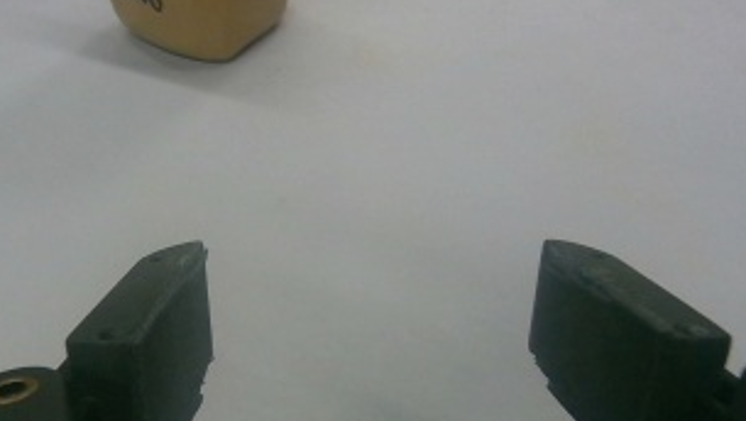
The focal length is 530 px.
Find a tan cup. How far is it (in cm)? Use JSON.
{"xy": [204, 23], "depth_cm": 22.9}
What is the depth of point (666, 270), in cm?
16.9
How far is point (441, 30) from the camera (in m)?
0.258
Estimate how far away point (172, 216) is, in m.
0.191
